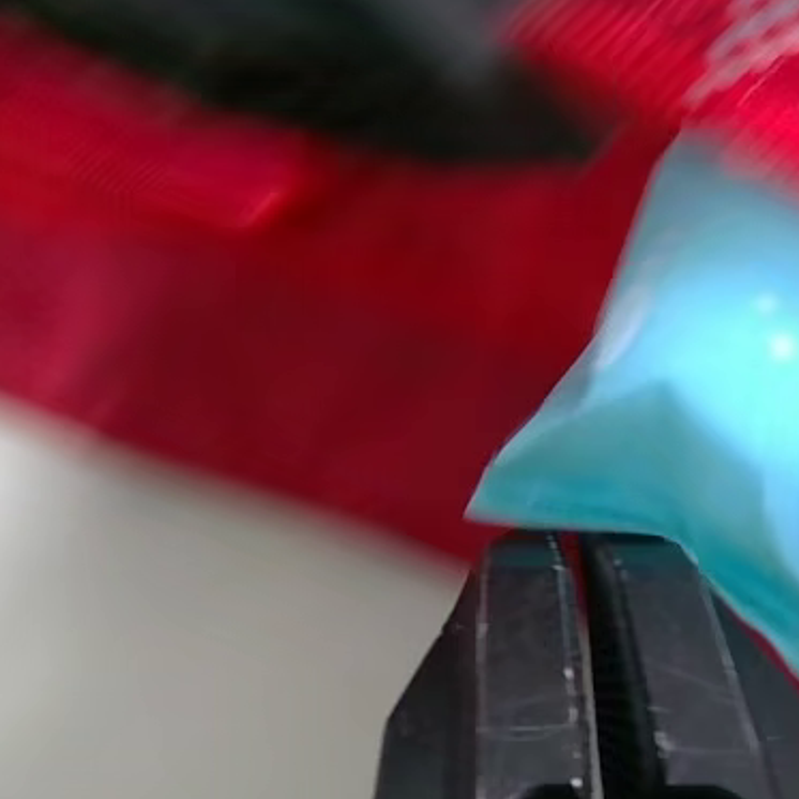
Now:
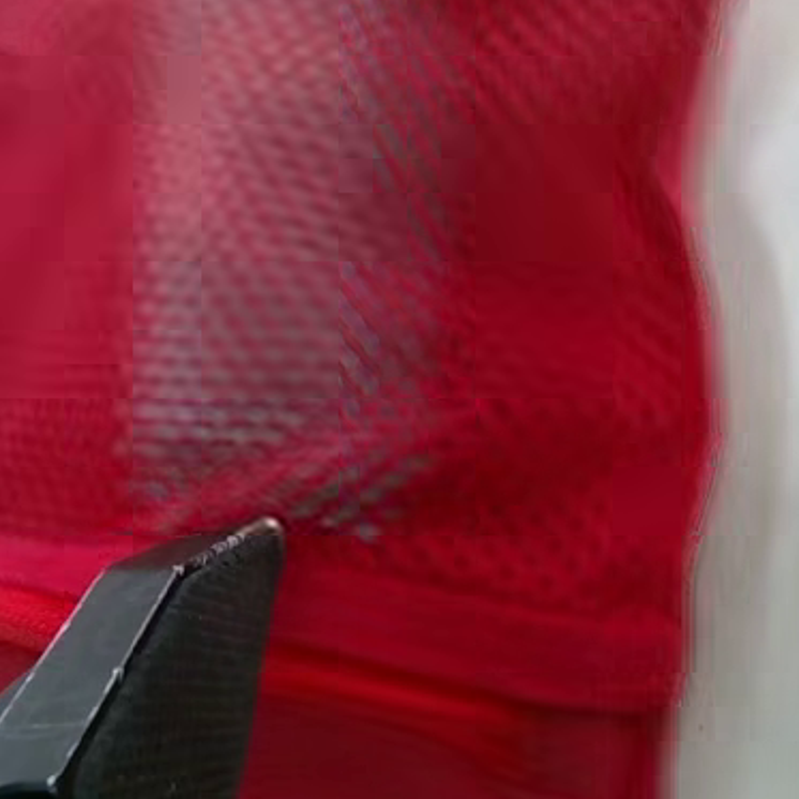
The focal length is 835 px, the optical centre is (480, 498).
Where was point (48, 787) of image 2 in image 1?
on the gripper
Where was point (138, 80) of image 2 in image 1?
out of view
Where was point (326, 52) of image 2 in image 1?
out of view
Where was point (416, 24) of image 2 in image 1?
out of view
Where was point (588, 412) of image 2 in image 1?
out of view
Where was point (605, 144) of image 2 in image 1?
out of view
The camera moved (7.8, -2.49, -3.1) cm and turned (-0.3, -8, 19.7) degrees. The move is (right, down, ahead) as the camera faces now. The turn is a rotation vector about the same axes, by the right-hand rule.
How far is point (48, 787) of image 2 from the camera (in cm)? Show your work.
Same point in image 1: it moves with the camera, so can't triangulate
Depth by eye ≈ 5.5 cm
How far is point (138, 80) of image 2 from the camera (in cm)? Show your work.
Same point in image 1: out of view, so can't triangulate
Depth by eye ≈ 11.9 cm
